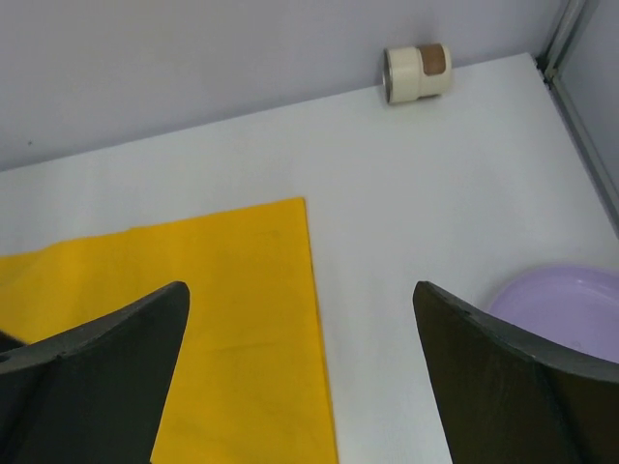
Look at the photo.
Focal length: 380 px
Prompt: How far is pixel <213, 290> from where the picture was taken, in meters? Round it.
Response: 0.50 meters.

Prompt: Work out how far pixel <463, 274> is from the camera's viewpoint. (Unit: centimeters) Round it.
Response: It's roughly 45 centimeters from the lens.

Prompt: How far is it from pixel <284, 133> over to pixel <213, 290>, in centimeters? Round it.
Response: 26 centimeters

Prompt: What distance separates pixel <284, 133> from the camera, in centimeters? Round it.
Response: The camera is 58 centimeters from pixel <284, 133>.

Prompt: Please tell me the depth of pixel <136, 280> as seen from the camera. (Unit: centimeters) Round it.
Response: It's roughly 53 centimeters from the lens.

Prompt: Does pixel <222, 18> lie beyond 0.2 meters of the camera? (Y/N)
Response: Y

